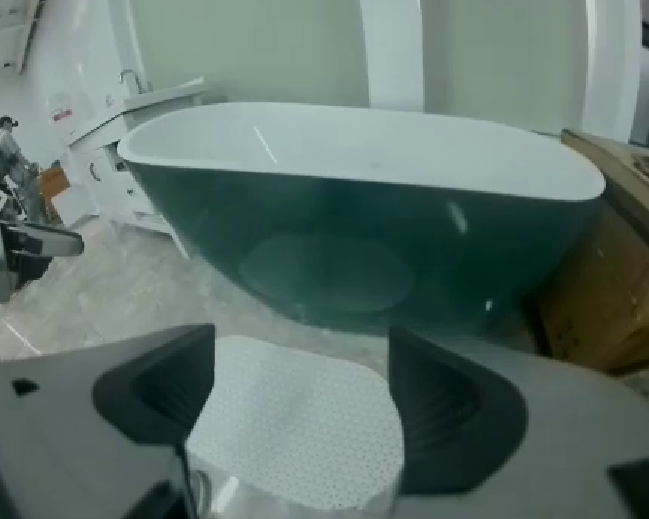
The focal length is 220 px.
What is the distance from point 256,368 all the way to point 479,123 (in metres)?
1.04

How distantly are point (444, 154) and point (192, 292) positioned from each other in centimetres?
112.1

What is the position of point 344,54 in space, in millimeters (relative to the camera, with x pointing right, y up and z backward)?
(111, 857, -718)

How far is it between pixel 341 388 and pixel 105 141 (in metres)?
1.36

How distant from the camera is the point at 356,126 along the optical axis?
2.428 feet

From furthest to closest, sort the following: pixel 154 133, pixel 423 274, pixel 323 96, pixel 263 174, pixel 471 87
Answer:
1. pixel 323 96
2. pixel 471 87
3. pixel 154 133
4. pixel 423 274
5. pixel 263 174

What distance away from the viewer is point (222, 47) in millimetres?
774

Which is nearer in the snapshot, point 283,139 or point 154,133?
point 154,133

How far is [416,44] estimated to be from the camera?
53.6 centimetres

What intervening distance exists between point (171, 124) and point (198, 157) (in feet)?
0.53

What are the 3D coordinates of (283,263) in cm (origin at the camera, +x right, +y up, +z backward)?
(-8.2, -1.0, -45.0)

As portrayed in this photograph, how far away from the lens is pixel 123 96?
3.128 ft

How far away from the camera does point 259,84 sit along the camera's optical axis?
0.89 m

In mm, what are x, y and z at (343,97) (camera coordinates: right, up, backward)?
(102, 721, -856)

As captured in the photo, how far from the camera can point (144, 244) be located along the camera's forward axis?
1.18m

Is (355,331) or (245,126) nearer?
(355,331)

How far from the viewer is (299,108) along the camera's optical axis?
2.520 ft

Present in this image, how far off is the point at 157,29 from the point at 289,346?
75.12 inches

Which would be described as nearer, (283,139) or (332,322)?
(332,322)

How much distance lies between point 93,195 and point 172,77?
3.249 feet

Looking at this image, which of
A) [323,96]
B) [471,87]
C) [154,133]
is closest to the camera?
[154,133]

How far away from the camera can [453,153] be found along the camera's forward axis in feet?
2.15

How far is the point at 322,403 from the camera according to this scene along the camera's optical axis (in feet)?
1.86
